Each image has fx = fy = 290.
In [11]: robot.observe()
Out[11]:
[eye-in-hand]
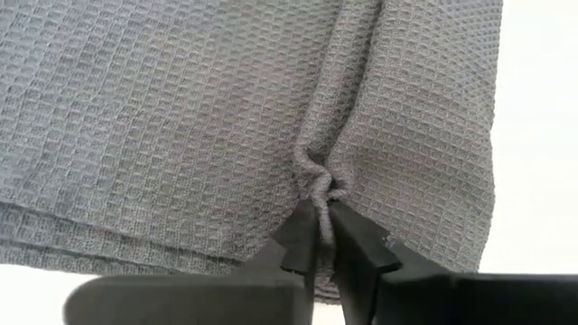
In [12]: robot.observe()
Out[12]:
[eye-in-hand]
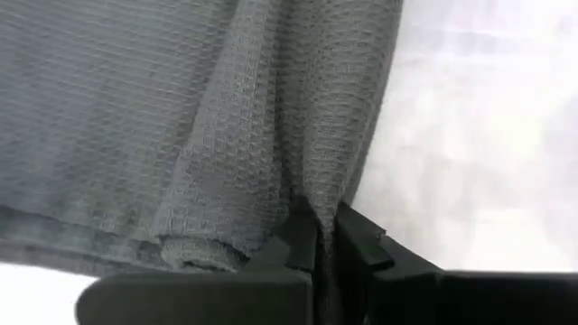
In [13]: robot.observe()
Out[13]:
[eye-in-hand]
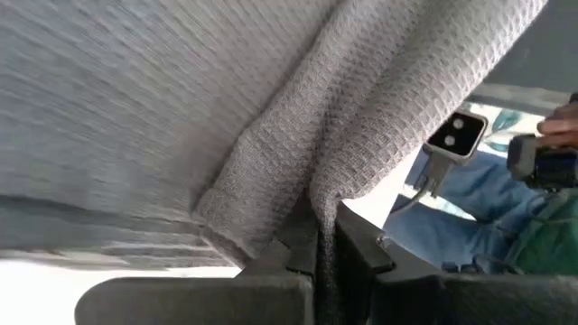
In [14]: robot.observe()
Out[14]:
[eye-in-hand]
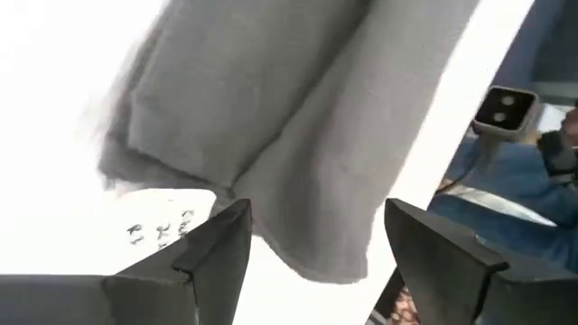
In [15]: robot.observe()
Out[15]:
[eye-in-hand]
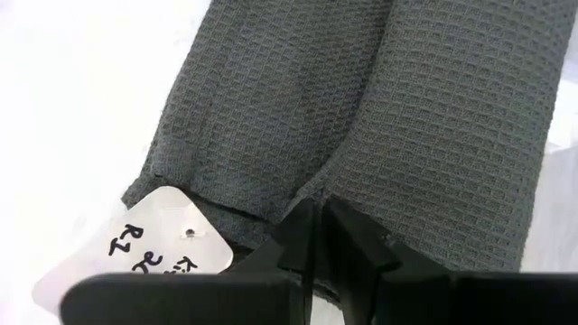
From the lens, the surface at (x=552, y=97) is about 104 mm away.
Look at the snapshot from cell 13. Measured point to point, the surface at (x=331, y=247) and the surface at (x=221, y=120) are 61 mm apart.
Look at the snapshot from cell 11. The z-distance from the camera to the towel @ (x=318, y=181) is 105 mm.
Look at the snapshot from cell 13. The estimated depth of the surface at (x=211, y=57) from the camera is 97 mm.
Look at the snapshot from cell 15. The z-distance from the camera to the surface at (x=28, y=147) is 107 mm.
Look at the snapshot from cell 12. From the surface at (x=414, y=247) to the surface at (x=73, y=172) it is 150 mm.
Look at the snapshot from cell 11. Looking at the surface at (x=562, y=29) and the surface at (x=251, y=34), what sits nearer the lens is the surface at (x=251, y=34).
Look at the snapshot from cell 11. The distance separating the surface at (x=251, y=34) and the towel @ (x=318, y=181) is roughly 65 mm.
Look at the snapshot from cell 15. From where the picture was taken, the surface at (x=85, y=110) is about 111 mm away.
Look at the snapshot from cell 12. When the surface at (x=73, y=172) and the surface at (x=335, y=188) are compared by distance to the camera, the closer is the surface at (x=335, y=188).
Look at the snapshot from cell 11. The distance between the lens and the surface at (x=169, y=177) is 104 mm.
